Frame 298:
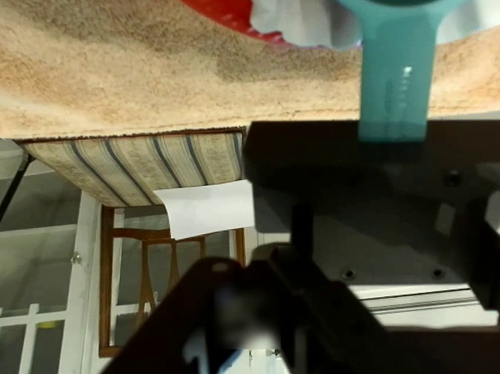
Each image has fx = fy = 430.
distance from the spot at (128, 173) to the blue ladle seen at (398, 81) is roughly 108.3 centimeters
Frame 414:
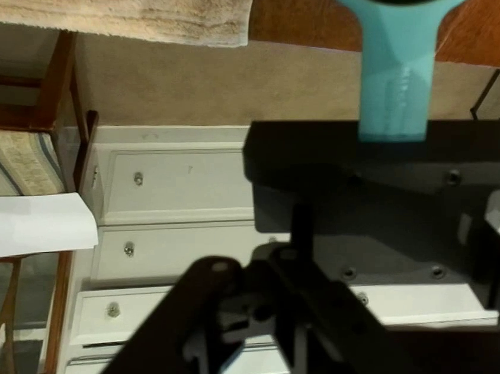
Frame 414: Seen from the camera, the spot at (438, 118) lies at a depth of 167.4 centimeters.
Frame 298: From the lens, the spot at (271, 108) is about 28.8 centimeters away.
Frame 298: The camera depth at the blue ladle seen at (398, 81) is 13.0 centimeters.
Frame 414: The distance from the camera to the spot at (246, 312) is 11.6 centimeters.
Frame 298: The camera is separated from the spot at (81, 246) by 160.9 centimeters.
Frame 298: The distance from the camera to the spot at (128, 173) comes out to 115.5 centimeters.
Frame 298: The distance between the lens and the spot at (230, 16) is 18.6 centimeters.
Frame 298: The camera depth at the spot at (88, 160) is 108.8 centimeters.
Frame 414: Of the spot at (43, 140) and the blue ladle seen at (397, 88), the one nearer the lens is the blue ladle seen at (397, 88).
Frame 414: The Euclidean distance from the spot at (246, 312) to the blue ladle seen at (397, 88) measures 8.0 centimeters.
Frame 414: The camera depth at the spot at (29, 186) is 111.0 centimeters.
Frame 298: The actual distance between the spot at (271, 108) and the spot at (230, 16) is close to 10.6 centimeters.
